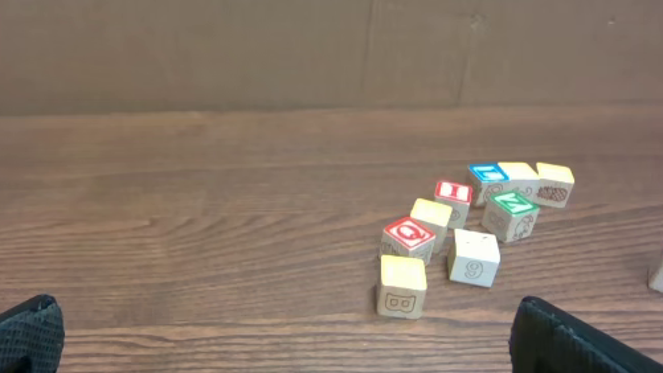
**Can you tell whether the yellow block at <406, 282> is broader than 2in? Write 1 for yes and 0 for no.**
0

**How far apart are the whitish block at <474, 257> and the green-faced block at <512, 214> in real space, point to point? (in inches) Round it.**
About 3in apart.

